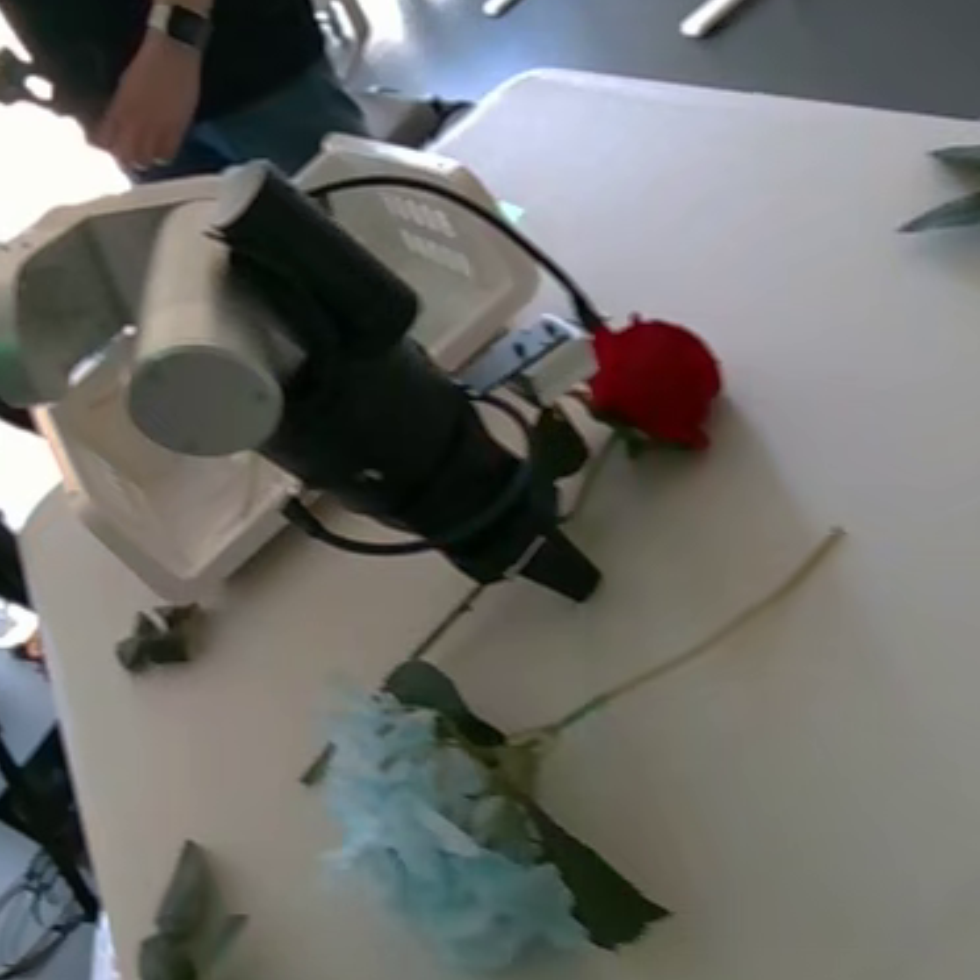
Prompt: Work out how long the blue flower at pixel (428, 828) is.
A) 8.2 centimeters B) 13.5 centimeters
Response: B) 13.5 centimeters

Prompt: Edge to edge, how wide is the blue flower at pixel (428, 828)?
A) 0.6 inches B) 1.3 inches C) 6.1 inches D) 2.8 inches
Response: D) 2.8 inches

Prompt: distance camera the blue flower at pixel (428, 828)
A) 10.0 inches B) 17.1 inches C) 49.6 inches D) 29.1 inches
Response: B) 17.1 inches

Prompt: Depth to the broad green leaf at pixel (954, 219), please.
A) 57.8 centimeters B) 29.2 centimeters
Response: A) 57.8 centimeters

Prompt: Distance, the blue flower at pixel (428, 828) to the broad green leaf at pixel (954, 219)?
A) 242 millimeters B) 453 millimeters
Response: B) 453 millimeters

